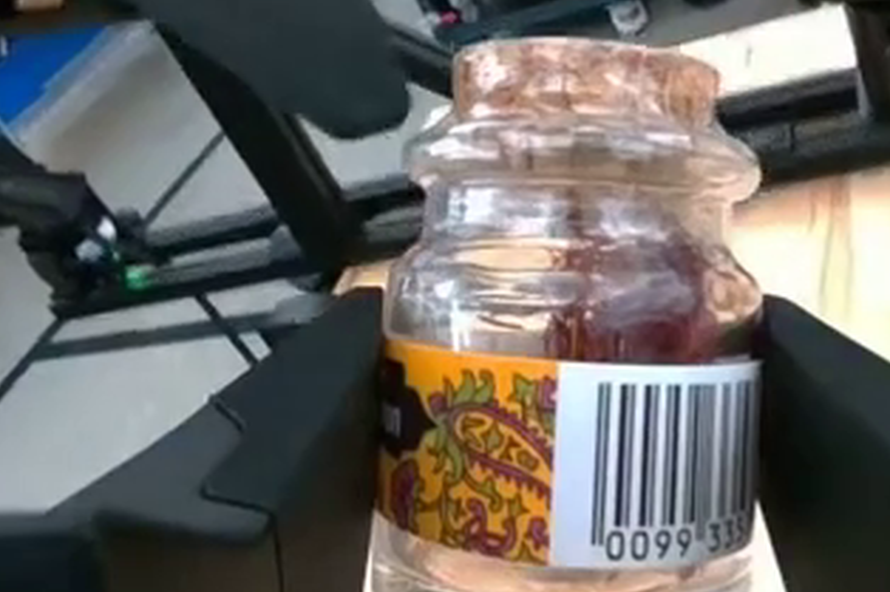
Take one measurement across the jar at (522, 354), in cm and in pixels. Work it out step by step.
Actual size ≈ 3.5 cm
Opposite edges: (386, 348), (754, 366)
Size in the image = √((754 - 386)² + (366 - 348)²) = 368 px
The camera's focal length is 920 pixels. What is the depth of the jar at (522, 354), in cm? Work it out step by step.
Depth = focal length · actual size / size in the image = 920 · 3.5 / 368 = 8.8 cm
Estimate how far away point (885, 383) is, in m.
0.081
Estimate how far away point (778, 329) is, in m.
0.094
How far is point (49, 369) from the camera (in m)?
2.446
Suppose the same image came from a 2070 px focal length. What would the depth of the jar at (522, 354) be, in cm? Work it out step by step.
Depth = focal length · actual size / size in the image = 2070 · 3.5 / 368 = 19.7 cm
